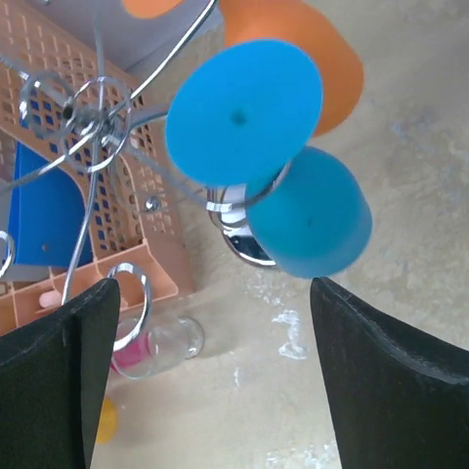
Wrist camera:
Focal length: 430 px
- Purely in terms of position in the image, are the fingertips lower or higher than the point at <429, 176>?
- Lower.
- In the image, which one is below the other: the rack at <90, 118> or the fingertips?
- The fingertips.
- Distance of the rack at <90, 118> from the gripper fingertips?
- 143 mm.
